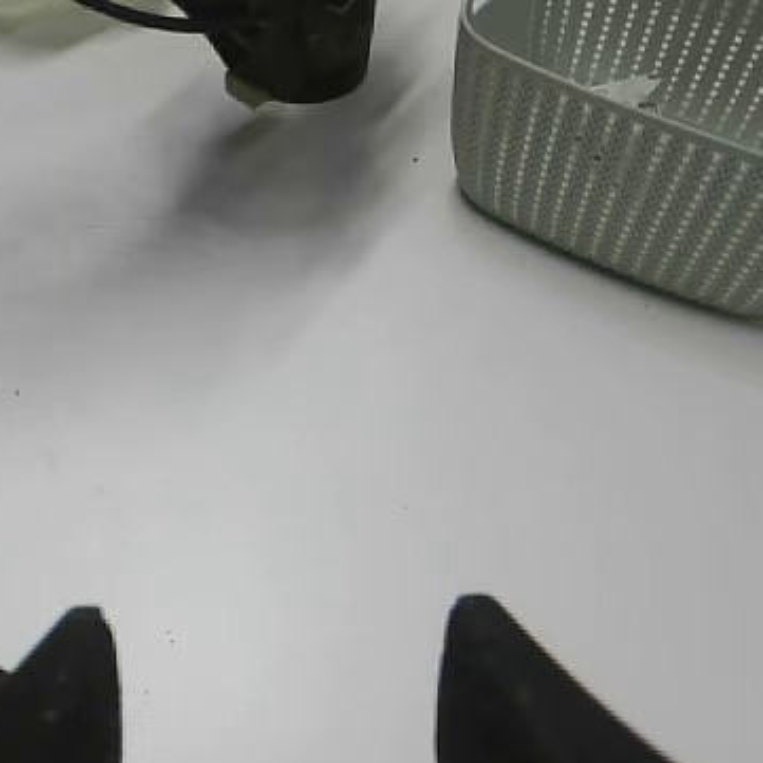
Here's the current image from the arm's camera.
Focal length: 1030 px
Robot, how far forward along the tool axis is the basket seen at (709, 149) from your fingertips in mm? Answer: 319 millimetres
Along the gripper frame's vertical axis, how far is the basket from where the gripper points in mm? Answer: up 18 millimetres
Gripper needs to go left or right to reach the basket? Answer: right
